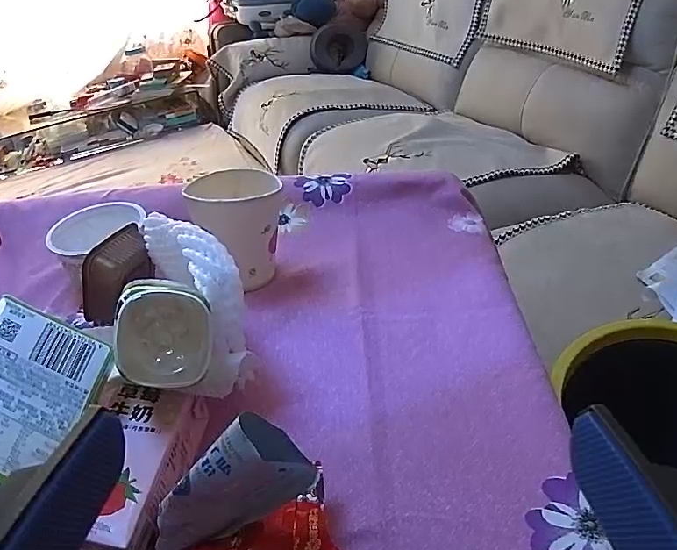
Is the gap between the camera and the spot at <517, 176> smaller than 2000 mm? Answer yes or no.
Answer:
Yes.
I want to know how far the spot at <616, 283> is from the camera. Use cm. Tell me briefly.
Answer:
The depth of the spot at <616, 283> is 80.3 cm.
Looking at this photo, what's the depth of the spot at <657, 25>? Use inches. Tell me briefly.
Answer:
Along the camera's viewing axis, the spot at <657, 25> is 42.2 in out.
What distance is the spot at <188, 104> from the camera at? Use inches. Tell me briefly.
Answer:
Relative to the camera, the spot at <188, 104> sits at a depth of 99.5 in.
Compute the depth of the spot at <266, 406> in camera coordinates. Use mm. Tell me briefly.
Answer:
From where the picture was taken, the spot at <266, 406> is about 329 mm away.
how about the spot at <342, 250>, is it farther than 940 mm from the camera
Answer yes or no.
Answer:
No.
